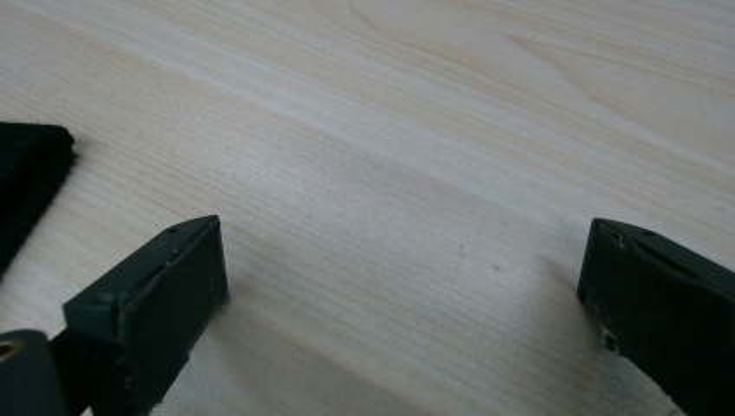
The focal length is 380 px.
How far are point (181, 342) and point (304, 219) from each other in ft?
0.157

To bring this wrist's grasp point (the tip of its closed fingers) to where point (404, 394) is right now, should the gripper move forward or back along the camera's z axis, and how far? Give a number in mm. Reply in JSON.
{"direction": "back", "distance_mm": 24}

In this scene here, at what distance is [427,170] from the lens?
0.115m

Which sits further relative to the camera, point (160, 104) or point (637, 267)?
point (160, 104)

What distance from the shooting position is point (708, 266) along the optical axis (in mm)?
64

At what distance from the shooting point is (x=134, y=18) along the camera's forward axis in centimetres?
14.7

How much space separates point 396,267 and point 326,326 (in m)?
0.024

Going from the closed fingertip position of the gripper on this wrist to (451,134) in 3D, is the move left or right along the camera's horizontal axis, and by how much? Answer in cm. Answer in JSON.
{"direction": "right", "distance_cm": 1.8}

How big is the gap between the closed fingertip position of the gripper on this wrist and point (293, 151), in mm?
40

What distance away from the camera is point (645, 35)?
142 mm

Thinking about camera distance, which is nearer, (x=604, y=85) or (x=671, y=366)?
(x=671, y=366)

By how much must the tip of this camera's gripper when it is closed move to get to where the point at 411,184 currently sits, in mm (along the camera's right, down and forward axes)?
(5, -13, 1)

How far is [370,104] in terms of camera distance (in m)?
0.127

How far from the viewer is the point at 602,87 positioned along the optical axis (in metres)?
0.131

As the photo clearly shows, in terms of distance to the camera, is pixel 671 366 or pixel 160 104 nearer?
pixel 671 366

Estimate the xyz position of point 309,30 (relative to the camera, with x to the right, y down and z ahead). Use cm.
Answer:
(-2.2, -6.8, 14.3)

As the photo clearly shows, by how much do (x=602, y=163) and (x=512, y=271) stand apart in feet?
0.160

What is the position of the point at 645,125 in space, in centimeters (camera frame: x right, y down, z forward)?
(9.2, -2.7, 12.4)

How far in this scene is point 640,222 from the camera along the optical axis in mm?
109

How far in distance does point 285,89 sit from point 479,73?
68 millimetres

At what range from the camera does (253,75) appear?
13.3cm

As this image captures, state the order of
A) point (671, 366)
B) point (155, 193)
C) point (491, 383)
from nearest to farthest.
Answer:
point (671, 366) < point (491, 383) < point (155, 193)

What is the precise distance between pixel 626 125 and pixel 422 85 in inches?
2.71

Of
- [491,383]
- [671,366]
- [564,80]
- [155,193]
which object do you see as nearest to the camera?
[671,366]

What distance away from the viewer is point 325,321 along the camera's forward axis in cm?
9.6

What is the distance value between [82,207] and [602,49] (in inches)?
7.21

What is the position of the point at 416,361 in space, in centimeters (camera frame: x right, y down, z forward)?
(1.2, 3.8, 9.2)
